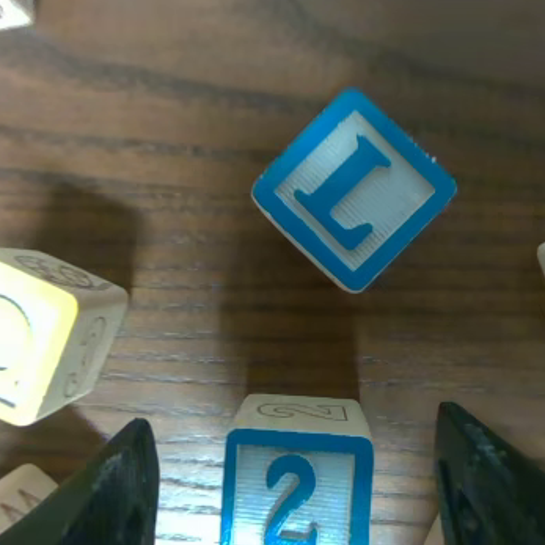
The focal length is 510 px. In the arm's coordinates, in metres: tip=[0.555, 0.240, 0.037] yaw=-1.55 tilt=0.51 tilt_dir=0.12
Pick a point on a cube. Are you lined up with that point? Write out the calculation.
Cube: pixel (299, 449)
Going straight down, the gripper lands at: (282, 454)
Error right in the image ~ 0.003 m
Error up in the image ~ 0.001 m
Image right, in the arm's axes = (cos(yaw), sin(yaw)) = (cos(-1.55), sin(-1.55)) = (0.021, -1.000)
Image up, in the arm's axes = (-sin(yaw), cos(yaw)) = (1.000, 0.021)
Move = error right * image right + error up * image up = 0.003 * (0.021, -1.000) + 0.001 * (1.000, 0.021) = (0.001, -0.003) m
Target = tip + move = (0.555, 0.240) + (0.001, -0.003) = (0.556, 0.237) m
Distance to move = sqrt(0.001**2 + (-0.003)**2) = 0.003 m
Lined up (within 0.02 m)? 0.003 < 0.02, so yes
